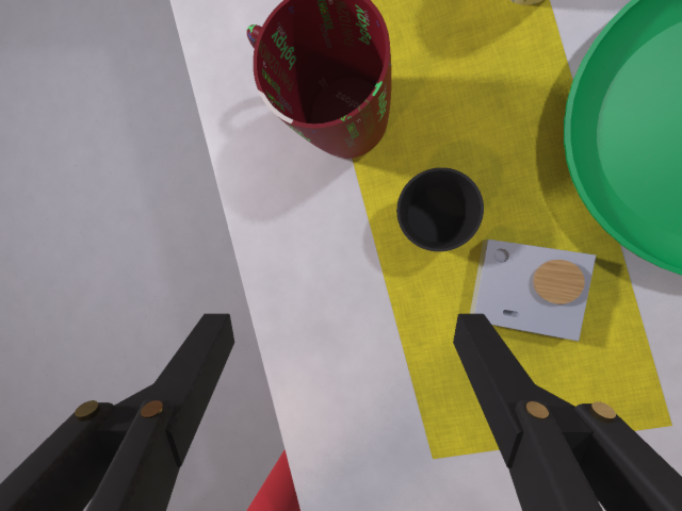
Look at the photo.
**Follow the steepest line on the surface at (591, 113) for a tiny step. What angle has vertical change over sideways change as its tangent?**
Roughly 18 deg.

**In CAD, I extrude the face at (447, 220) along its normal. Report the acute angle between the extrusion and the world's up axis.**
Roughly 0 deg.

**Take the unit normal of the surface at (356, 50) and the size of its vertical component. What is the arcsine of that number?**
Roughly 5 deg.

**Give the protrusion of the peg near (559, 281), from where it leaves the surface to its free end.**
Roughly 6 mm.

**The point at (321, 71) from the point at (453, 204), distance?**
Roughly 179 mm.

